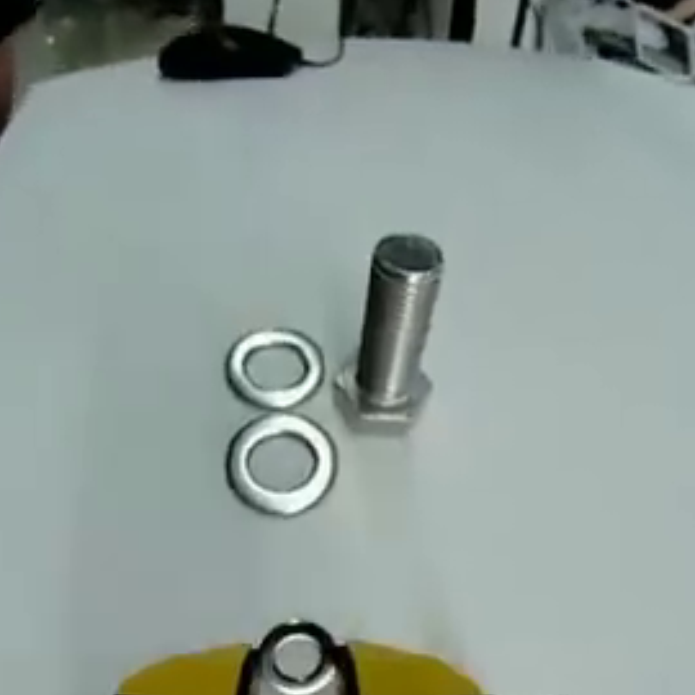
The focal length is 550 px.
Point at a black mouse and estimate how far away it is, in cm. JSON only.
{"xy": [222, 52], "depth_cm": 34.5}
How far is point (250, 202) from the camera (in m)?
0.262
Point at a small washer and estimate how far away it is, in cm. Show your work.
Location: (268, 341)
Edge pixels: (227, 370), (323, 370)
Span in pixels = 323 - 227 = 96 px
Real span ≈ 3.5 cm
Distance = focal length * real span / span in pixels = 550 * 3.5 / 96 = 20.1 cm
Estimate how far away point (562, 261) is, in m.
0.235
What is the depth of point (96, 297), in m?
0.226
